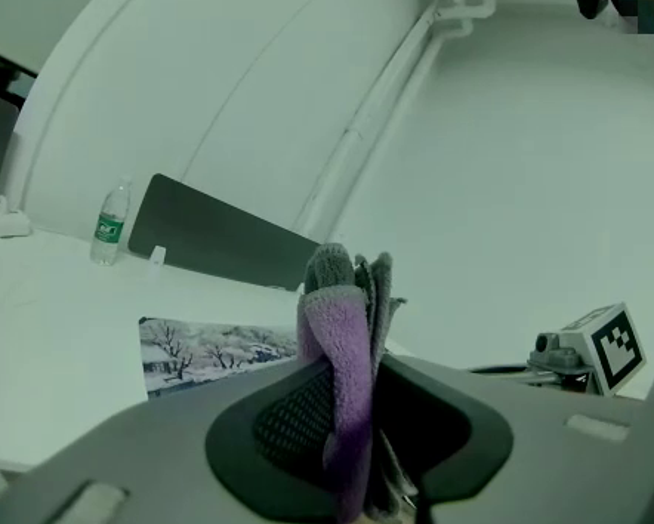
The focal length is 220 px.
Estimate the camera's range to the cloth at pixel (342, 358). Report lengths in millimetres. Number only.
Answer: 90
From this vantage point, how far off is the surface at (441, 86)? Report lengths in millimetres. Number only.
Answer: 1083
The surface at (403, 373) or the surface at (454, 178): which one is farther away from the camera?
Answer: surface at (454, 178)
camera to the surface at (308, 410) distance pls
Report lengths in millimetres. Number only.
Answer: 75
